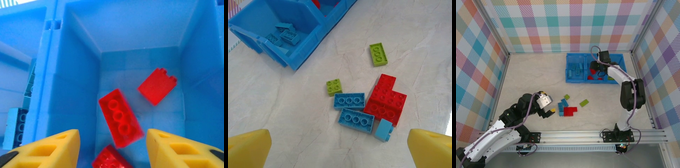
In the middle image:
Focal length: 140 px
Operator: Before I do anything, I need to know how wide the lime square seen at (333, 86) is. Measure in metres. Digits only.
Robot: 0.03
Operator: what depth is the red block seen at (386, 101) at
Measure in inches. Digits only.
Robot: 10
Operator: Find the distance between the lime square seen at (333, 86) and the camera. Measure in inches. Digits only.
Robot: 12
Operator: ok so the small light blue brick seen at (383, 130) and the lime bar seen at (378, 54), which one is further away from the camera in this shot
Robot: lime bar
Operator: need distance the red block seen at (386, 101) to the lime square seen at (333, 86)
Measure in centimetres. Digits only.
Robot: 12
